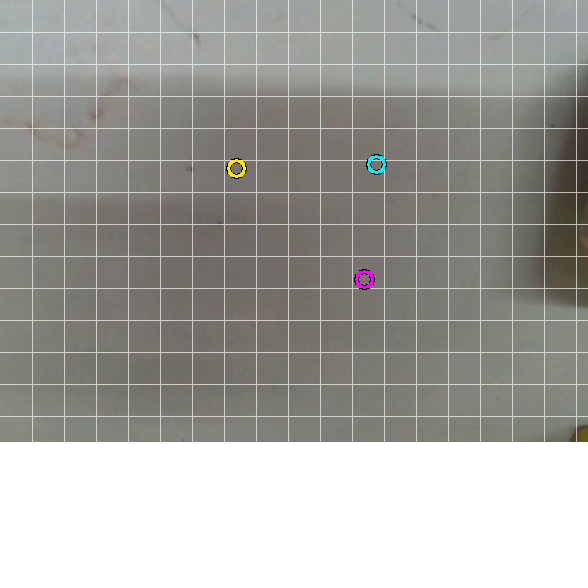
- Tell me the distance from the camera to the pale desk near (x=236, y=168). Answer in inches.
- 2.8 inches
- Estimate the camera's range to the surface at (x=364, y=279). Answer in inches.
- 3.1 inches
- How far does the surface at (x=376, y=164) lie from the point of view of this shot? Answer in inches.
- 2.8 inches
